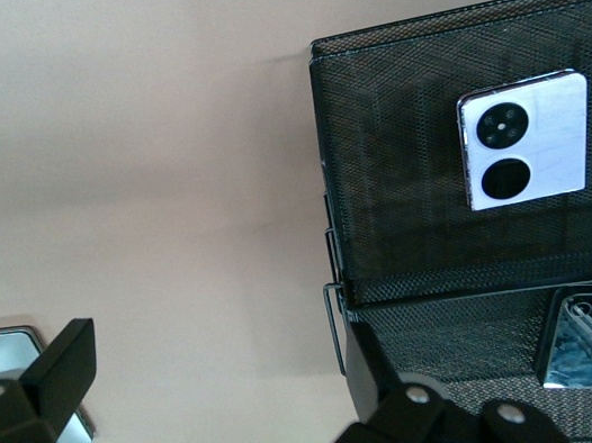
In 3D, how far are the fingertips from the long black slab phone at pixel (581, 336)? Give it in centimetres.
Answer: Close to 25.1 centimetres.
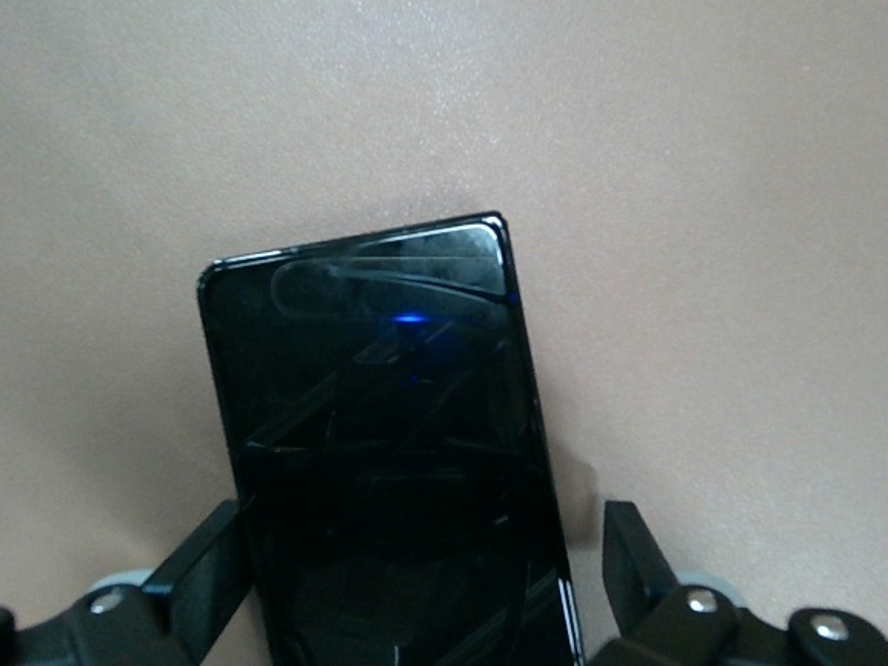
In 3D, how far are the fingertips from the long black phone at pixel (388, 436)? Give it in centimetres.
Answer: Close to 4.7 centimetres.
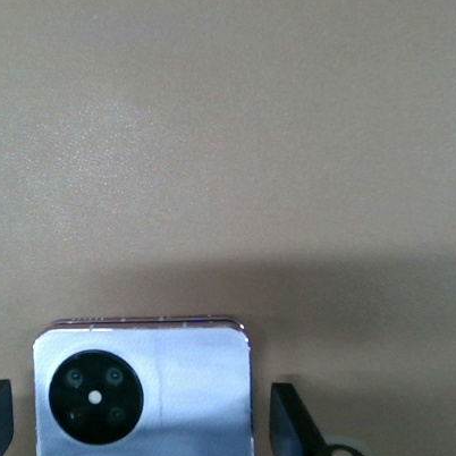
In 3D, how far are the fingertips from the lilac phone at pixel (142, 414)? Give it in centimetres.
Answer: Close to 1.7 centimetres.
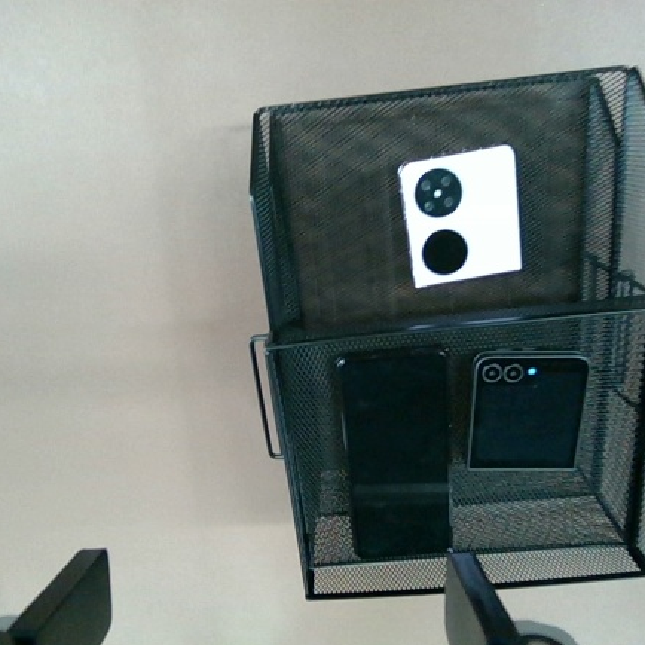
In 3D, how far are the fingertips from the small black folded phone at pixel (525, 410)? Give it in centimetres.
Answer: Close to 25.4 centimetres.
